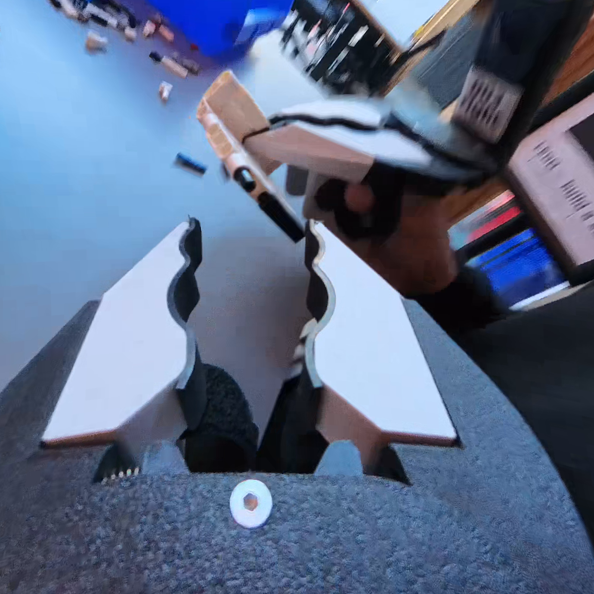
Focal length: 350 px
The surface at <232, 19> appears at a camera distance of 13 in.
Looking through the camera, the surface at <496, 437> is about 3 in away.
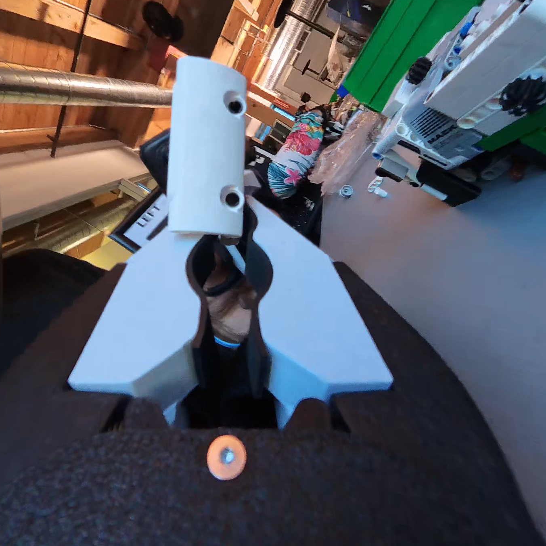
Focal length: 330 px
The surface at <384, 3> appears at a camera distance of 78 in.
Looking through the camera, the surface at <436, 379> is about 3 in away.
